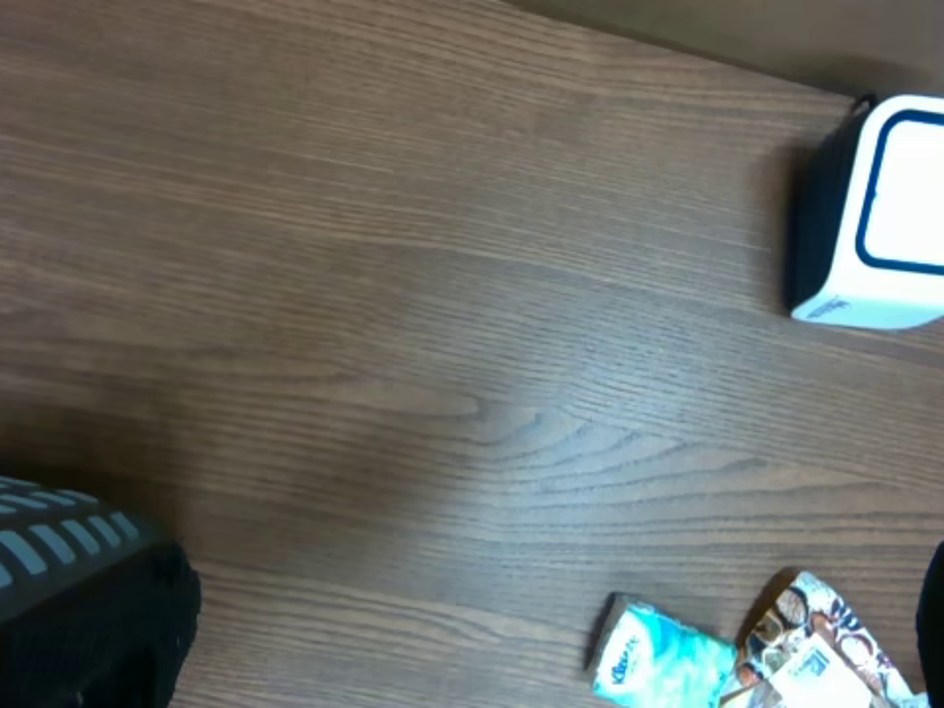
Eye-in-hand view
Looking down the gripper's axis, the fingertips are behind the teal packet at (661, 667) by 17.6 centimeters.
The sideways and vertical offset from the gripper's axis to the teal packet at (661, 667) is 7.9 centimeters to the right and 24.6 centimeters down.
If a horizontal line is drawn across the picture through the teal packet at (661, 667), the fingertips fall above it.
